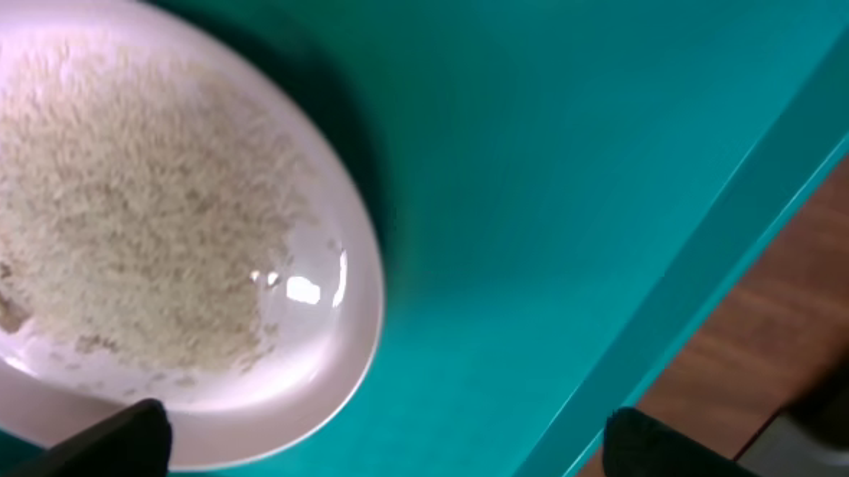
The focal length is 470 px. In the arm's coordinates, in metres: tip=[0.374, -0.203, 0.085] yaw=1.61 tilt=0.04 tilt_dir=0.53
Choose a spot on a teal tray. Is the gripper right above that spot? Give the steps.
Teal tray: at (587, 143)
Going straight down, the gripper lands at: (384, 270)
Error right in the picture ≈ 0.068 m
Error up in the picture ≈ 0.036 m
Picture right, in the arm's axes = (cos(yaw), sin(yaw)) = (cos(1.61), sin(1.61)) = (-0.039, 0.999)
Picture up, in the arm's axes = (-sin(yaw), cos(yaw)) = (-0.999, -0.039)
Move = error right × picture right + error up × picture up = 0.068 × (-0.039, 0.999) + 0.036 × (-0.999, -0.039) = (-0.039, 0.067) m
Target = tip + move = (0.374, -0.203) + (-0.039, 0.067) = (0.335, -0.136) m
Distance to move = √((-0.039)² + 0.067²) = 0.078 m
Lined up (within 0.02 m)? 0.078 ≥ 0.02, so no
